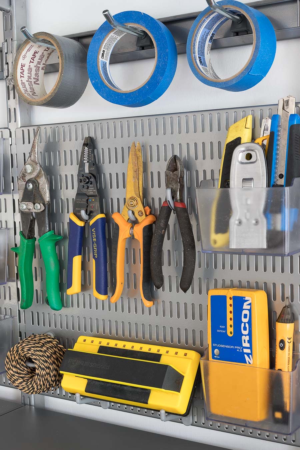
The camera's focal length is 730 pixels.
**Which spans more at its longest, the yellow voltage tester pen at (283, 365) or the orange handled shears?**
the orange handled shears

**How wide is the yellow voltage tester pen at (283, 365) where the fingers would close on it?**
2.0 cm

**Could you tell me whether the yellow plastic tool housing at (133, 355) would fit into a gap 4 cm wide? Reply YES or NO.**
NO

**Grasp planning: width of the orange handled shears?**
4.9 cm

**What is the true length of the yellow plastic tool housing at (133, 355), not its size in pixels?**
17.4 cm

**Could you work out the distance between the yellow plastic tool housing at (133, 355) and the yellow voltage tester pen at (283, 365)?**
20.8 cm

